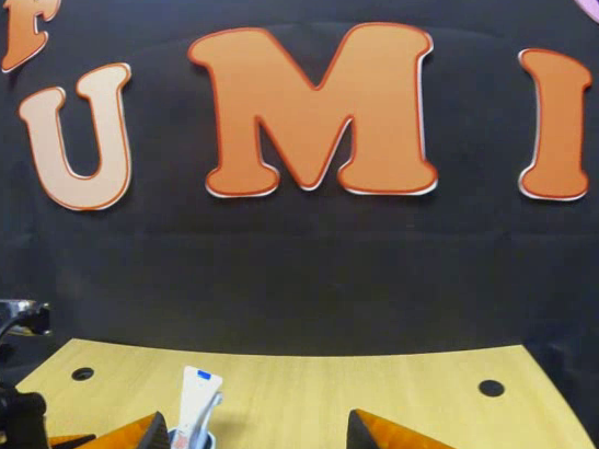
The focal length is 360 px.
If you measured straight from pixel (464, 214) to pixel (311, 190) with a ruler, what would you get? No need to be exact. Answer: about 25 cm
If you measured straight from pixel (234, 140) to pixel (56, 346) with a ruler, what would you get? No need to be exact. Answer: about 70 cm
If you measured straight from pixel (177, 131) to pixel (257, 23) with a ruler, what would you get? No need to be exact. Answer: about 24 cm
What's the depth to pixel (56, 346)? No need to be exact. Answer: about 66 cm
From this vantage point, how far off is pixel (219, 207)? No need to be exact. Answer: about 57 cm
Quick one: depth of pixel (464, 214)? No need to be exact. Answer: about 52 cm
Looking at this photo, what's the depth of pixel (311, 190)? No need to be exact. Answer: about 55 cm
which of pixel (257, 23) and pixel (177, 131) does the camera see from farther away Answer: pixel (177, 131)
